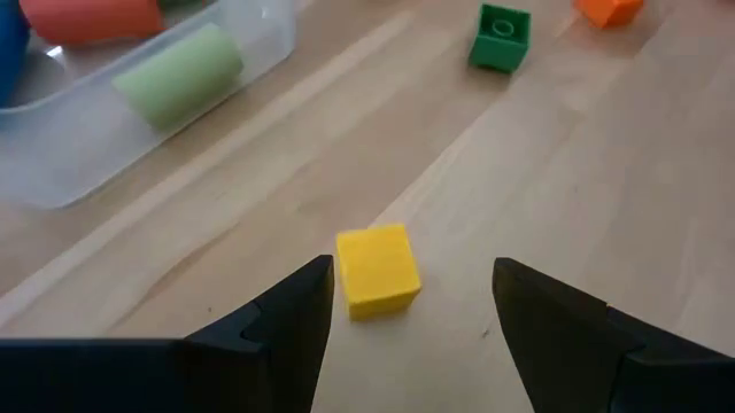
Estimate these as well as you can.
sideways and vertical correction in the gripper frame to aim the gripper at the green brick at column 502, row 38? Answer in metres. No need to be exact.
0.07 metres right, 0.08 metres up.
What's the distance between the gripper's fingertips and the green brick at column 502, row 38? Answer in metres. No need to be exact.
Roughly 0.18 metres.
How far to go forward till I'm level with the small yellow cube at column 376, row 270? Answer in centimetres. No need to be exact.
Roughly 3 centimetres.
